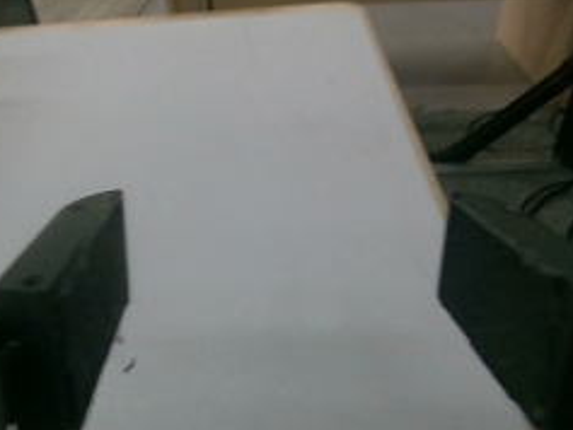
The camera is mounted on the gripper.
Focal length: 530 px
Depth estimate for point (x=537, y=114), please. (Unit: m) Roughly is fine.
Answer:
1.55m
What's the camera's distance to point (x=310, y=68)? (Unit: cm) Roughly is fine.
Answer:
33cm
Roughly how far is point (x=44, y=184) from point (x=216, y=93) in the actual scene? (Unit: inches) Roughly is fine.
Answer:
4in
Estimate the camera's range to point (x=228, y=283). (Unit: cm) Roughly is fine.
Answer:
19cm
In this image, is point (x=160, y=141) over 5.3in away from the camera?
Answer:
yes
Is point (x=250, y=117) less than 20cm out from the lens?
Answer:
no
